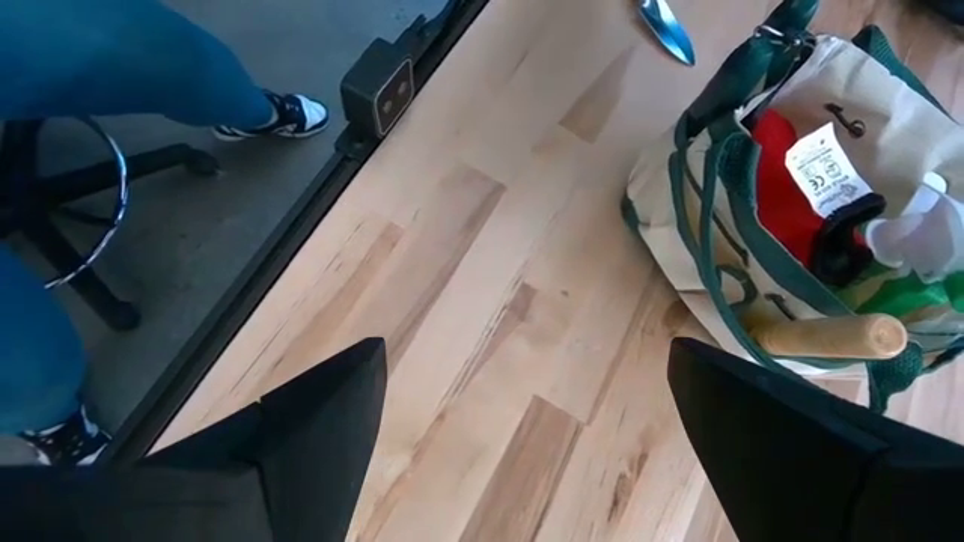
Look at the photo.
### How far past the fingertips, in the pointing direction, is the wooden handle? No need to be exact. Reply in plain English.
Still 9 cm.

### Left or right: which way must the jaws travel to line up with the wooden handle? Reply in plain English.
Confirmed: right.

